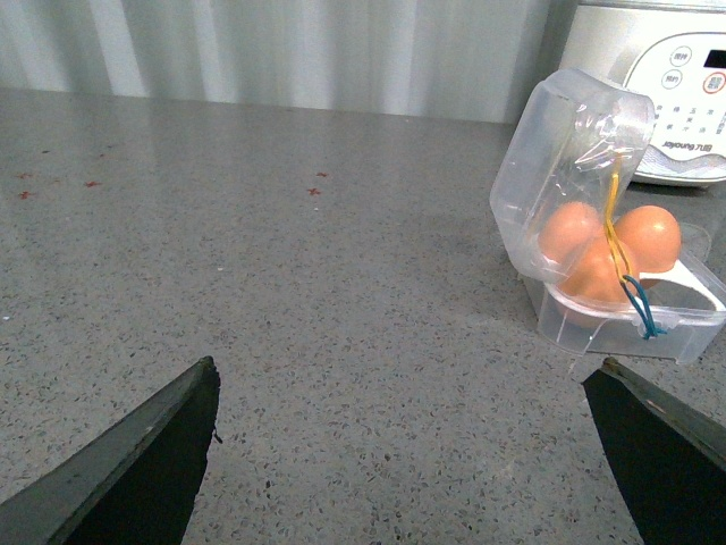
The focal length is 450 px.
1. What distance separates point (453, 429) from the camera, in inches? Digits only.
8.2
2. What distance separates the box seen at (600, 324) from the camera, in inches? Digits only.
9.5
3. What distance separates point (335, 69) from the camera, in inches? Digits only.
27.9
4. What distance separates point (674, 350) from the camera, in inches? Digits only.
9.8
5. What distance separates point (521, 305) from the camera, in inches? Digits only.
11.6
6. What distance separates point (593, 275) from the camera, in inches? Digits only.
9.5
